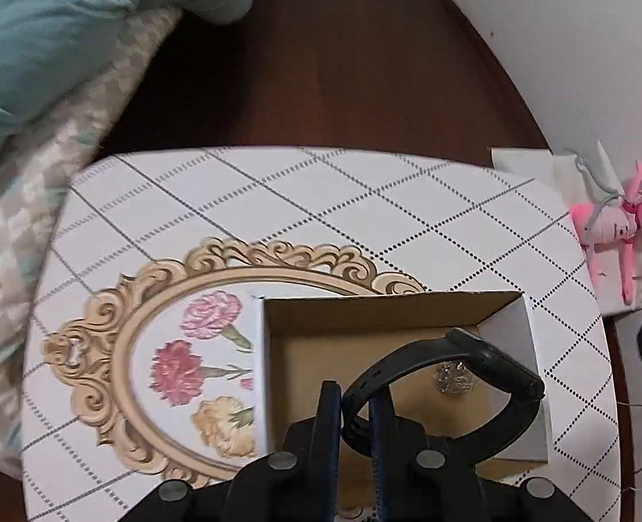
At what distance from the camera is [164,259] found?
28.0 cm

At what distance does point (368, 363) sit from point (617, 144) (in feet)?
2.931

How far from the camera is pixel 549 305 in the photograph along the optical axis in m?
0.290

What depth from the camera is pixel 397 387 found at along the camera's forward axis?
246 mm

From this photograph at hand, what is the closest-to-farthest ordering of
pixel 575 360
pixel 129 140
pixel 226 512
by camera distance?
pixel 226 512
pixel 575 360
pixel 129 140

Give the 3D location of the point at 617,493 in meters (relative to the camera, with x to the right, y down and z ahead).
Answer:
(0.294, 0.225, 0.203)

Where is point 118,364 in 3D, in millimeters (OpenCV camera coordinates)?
(-160, 76, 238)

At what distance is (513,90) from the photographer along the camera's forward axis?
1.099 m

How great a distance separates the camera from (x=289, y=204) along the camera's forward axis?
31.2cm

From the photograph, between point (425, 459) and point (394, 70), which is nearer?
point (425, 459)

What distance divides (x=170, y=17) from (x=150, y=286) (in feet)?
2.077

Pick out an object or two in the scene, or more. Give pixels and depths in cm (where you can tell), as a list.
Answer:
- open cardboard box (377,310): 22.7 cm
- white table (348,205): 31.7 cm
- black smartwatch (505,371): 11.3 cm
- teal duvet (29,36)

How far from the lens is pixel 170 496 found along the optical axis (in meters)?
0.062

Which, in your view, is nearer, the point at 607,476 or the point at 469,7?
the point at 607,476

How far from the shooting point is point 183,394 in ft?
0.768

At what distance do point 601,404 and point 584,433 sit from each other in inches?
1.48

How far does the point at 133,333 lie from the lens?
0.822 ft

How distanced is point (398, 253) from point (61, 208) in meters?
0.342
